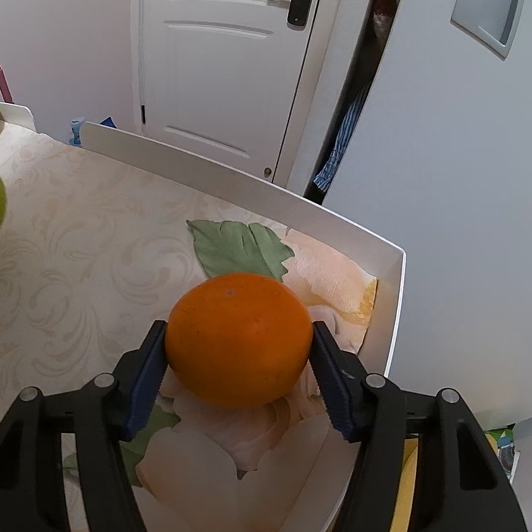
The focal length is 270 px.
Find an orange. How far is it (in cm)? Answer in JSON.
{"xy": [240, 332], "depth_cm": 8.9}
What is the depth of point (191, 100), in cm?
105.1
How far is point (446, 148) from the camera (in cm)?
14.0
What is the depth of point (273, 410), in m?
0.114
